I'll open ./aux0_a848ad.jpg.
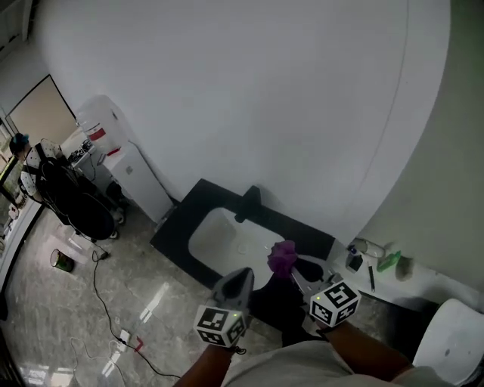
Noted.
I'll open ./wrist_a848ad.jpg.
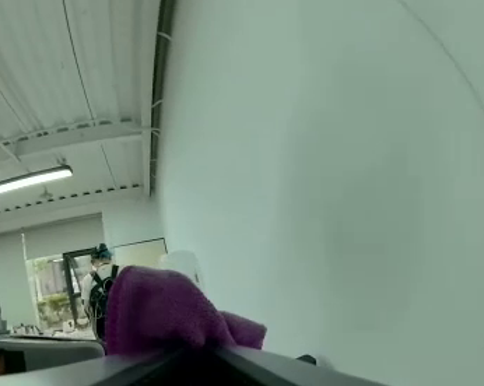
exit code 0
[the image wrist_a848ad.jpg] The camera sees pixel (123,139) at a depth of 2.2 m.
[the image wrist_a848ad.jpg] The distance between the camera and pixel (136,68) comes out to 1.7 m.
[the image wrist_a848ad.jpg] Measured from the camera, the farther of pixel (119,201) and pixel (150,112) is pixel (119,201).
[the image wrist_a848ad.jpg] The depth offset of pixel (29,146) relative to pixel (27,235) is -1.1 m.
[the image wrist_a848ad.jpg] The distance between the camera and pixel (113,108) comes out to 2.0 m.
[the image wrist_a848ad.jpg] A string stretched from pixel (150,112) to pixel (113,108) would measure 0.4 m.
